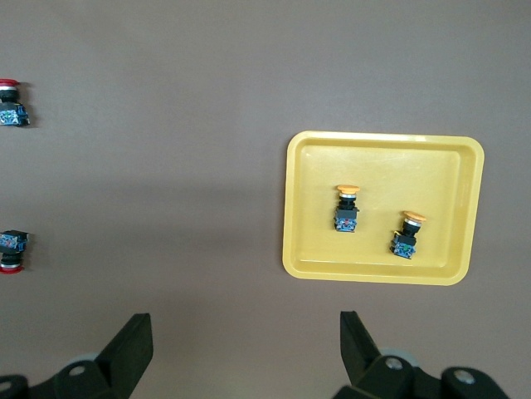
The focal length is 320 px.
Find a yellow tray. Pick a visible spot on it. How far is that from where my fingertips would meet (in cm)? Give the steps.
Where the fingertips would meet: at (246, 317), depth ≈ 16.4 cm
Yellow tray: at (426, 174), depth ≈ 57.4 cm
Forward = object depth − fingertip depth = 57.4 − 16.4 = 41.0 cm
Right of the fingertips ≈ 29.7 cm
Down from the fingertips ≈ -10.6 cm
Distance = √(forward² + right² + down²) = √(41.0² + 29.7² + (-10.6)²) = 51.7 cm
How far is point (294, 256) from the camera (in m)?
0.59
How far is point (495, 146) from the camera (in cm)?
55.8
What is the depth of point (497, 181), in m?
0.57
